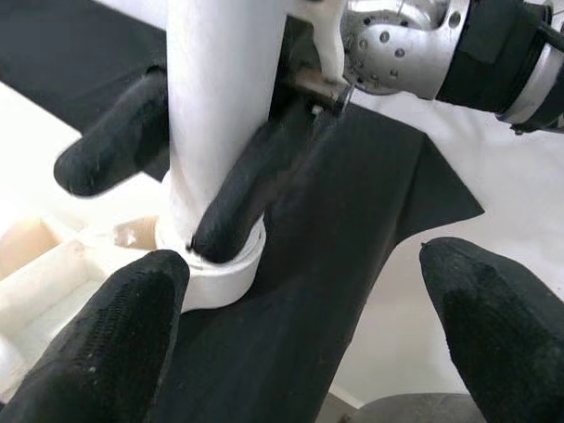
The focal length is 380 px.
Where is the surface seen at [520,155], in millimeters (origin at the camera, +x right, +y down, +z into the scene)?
(217, -51, 344)

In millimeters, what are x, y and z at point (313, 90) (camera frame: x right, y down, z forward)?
(12, -45, 140)

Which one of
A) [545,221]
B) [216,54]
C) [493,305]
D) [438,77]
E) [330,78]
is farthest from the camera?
[545,221]

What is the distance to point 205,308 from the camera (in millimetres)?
207

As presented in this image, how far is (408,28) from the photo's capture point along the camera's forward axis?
0.640 feet

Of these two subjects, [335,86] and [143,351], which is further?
[335,86]

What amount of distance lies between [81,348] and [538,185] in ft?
1.315

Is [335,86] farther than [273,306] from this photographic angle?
No

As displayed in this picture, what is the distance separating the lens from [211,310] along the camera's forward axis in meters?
0.213

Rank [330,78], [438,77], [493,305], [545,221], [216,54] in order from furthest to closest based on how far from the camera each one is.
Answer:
[545,221]
[438,77]
[330,78]
[216,54]
[493,305]

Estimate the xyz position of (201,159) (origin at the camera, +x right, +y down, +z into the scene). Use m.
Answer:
(-0.028, -0.018, 0.133)

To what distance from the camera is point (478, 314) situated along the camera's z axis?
0.076m

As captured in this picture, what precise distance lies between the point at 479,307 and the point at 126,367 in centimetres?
6.8

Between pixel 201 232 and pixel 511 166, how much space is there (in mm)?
339

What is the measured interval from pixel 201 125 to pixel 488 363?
0.335 feet

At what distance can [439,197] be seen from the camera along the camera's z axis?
35.3 centimetres

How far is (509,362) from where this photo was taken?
6.7 cm

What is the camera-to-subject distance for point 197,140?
0.422 ft

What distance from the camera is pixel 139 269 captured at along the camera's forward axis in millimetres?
82

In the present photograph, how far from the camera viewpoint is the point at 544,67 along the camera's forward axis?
0.609 ft

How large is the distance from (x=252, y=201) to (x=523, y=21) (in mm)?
164

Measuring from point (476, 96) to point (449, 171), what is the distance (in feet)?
0.567

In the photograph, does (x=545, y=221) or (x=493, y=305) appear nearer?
(x=493, y=305)
